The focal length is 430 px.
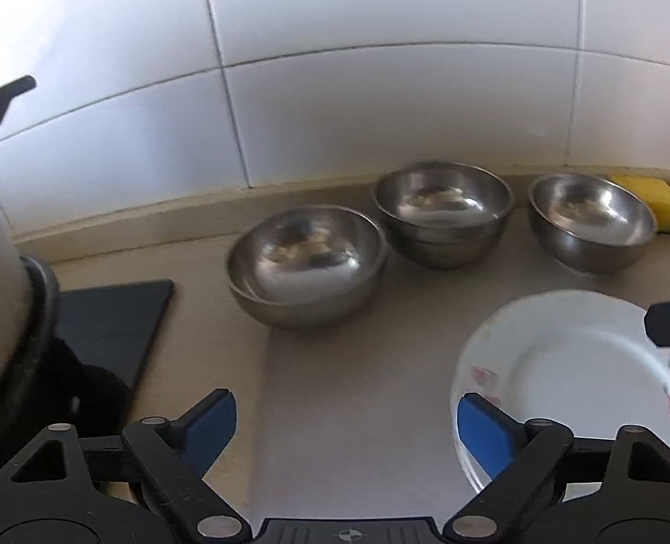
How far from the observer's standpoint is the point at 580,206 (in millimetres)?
340

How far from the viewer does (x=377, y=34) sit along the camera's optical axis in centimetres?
32.6

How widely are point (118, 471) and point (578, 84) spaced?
44.6 cm

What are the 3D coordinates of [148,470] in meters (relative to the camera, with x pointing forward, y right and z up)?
(0.075, -0.038, -0.039)

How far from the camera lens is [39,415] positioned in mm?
227

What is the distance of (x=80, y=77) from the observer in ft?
1.095

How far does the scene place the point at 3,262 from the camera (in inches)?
8.38

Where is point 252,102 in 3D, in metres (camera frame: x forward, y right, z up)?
(0.364, -0.074, 0.153)

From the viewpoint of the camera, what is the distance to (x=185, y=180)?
0.412 meters

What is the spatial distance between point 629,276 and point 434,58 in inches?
10.05

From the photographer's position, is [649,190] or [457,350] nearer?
[457,350]

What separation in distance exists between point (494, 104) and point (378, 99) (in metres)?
0.109

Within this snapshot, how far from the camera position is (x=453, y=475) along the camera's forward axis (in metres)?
0.212

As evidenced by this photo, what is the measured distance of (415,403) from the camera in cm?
25.5

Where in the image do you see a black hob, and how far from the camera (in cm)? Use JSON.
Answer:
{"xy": [114, 314], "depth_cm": 35.2}

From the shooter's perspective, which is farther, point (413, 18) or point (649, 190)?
point (649, 190)

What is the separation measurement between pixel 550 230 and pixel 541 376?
0.121 metres

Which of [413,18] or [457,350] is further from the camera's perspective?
[413,18]
